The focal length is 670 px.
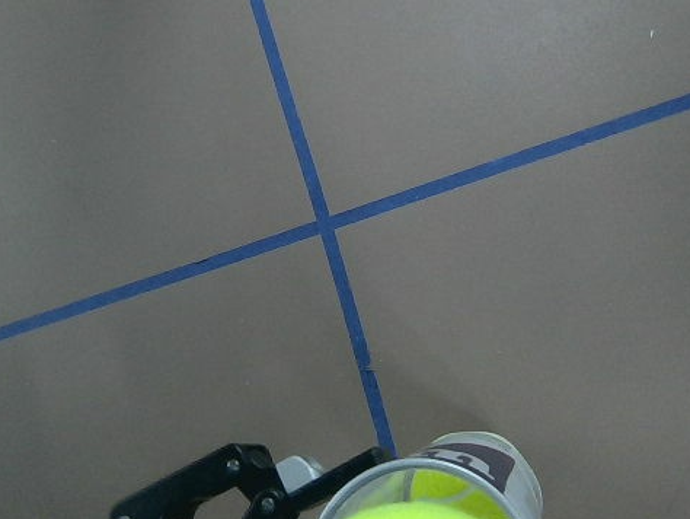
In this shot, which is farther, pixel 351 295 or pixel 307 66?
pixel 307 66

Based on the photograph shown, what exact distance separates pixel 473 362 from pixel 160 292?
0.23 metres

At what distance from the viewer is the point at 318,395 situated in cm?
45.7

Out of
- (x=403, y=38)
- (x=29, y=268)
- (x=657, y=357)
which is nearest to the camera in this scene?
(x=657, y=357)

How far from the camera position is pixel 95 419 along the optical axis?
0.49 m

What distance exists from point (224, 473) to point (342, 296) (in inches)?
8.68

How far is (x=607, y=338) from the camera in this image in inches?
16.73

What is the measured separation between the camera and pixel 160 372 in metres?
0.48

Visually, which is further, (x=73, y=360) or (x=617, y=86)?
(x=73, y=360)

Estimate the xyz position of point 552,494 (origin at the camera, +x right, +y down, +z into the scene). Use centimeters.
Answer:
(12.9, 14.7, 41.7)

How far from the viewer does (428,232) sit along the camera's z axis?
0.46 m

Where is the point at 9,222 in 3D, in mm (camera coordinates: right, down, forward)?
(-261, -29, 528)

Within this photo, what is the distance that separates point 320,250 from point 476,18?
0.655 feet

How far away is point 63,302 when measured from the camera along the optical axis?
50.7 cm

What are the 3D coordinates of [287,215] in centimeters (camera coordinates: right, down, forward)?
(-4.1, -3.2, 48.2)

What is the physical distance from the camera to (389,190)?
47.0 centimetres

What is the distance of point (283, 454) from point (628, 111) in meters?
0.33

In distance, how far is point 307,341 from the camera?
46.4 cm

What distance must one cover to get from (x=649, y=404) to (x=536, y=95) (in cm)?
21.6

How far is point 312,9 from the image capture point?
0.50 m

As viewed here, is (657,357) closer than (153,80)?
Yes

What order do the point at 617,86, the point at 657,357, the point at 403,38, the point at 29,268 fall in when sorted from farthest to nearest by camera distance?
the point at 29,268 > the point at 403,38 > the point at 617,86 > the point at 657,357
